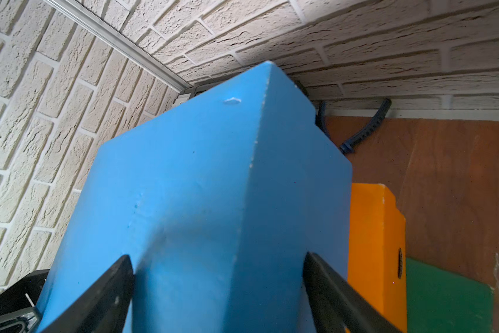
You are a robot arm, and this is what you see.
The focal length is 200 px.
[request] If the gripper were to line up with the orange box located at [377, 223], would it shift left or right?
[reply] right
[request] Let me know the depth of the orange box located at [377, 223]. (in cm)
[reply] around 12.9 centimetres
